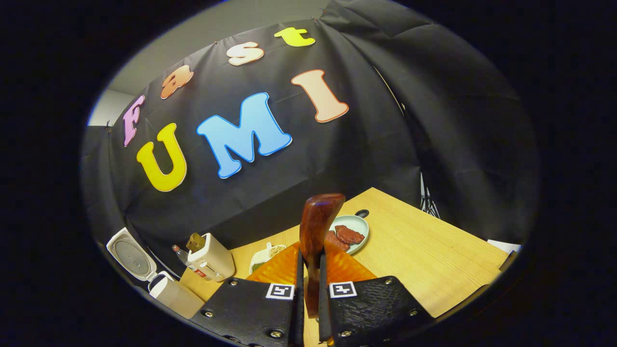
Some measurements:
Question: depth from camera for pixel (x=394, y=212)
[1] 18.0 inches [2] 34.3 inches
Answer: [1] 18.0 inches

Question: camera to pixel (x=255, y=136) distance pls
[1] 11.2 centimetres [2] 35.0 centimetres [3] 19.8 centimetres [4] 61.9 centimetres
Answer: [4] 61.9 centimetres

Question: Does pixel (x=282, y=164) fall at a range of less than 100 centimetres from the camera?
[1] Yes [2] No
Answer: [1] Yes

